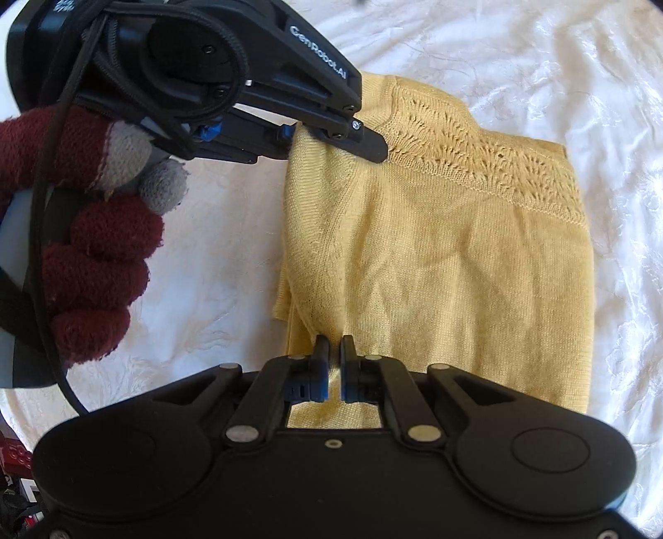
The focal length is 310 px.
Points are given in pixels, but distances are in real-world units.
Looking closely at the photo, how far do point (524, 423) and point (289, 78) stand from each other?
12.8 centimetres

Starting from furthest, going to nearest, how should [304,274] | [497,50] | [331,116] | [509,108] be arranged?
[497,50]
[509,108]
[304,274]
[331,116]

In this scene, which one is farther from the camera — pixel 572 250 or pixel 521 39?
pixel 521 39

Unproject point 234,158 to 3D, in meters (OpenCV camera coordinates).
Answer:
(-0.059, -0.067, 0.166)

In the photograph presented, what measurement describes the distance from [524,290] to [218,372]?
0.553 ft

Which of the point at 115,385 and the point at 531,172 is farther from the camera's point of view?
the point at 115,385

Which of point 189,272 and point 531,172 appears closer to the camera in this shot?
point 531,172

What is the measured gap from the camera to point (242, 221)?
264mm

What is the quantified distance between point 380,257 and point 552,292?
11.1cm

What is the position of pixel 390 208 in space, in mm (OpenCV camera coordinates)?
(33, -38, 178)

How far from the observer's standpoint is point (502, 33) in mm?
281

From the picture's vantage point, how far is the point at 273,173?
276 millimetres

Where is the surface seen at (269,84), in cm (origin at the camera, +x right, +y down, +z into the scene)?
(-2.4, -7.0, 9.7)

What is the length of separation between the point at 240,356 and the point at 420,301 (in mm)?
134

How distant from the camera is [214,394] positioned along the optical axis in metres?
0.071

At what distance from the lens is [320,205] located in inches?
6.26

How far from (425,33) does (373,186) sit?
319mm

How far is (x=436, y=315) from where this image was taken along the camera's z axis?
0.559 ft

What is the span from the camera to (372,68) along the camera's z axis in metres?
0.299

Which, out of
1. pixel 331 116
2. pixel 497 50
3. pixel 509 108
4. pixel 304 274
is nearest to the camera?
pixel 331 116

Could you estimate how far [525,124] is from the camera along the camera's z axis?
21.4 cm

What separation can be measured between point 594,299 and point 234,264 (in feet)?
0.896

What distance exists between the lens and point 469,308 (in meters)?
0.167
